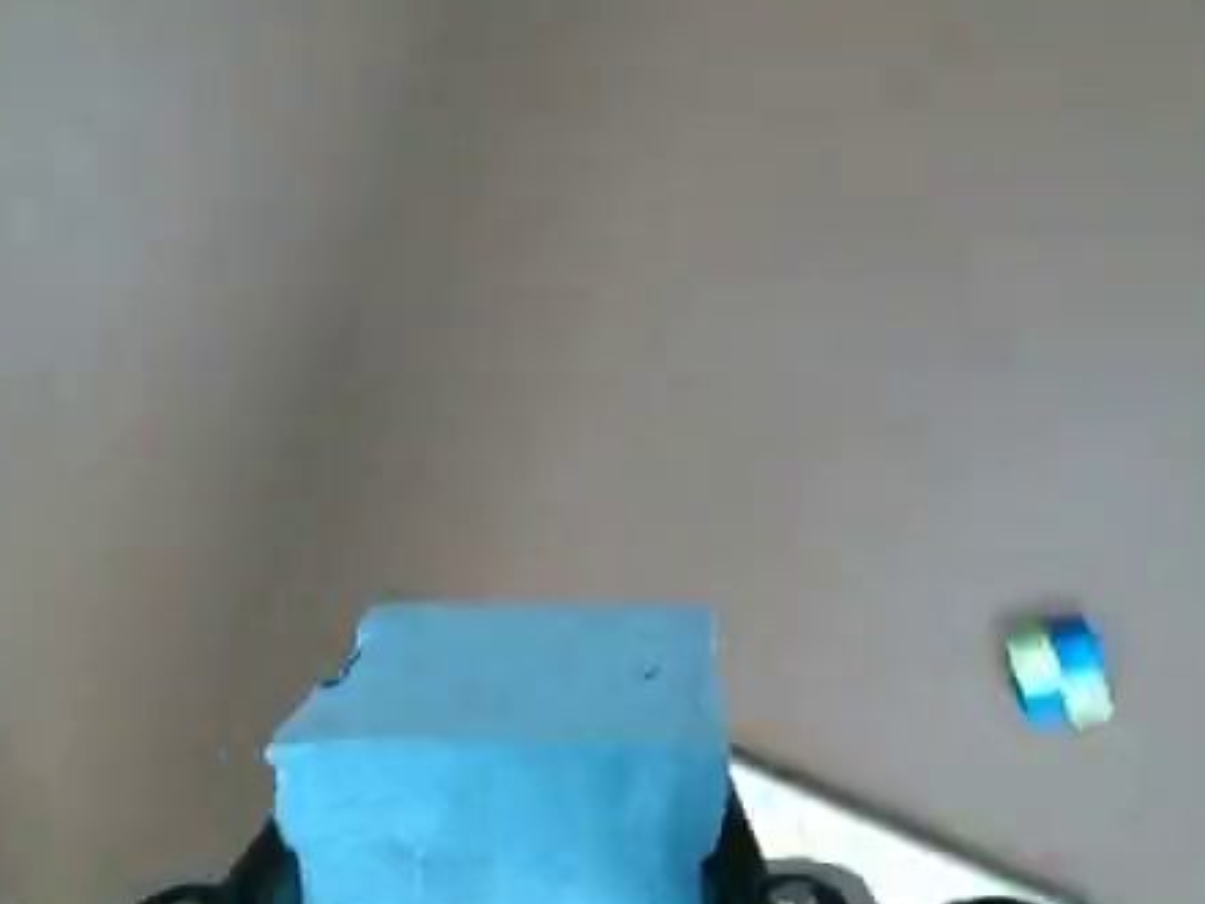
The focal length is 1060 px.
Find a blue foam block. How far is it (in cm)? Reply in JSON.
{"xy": [504, 790], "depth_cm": 11.7}
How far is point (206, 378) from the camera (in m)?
0.551
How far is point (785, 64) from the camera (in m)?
0.468
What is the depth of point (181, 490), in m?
0.572
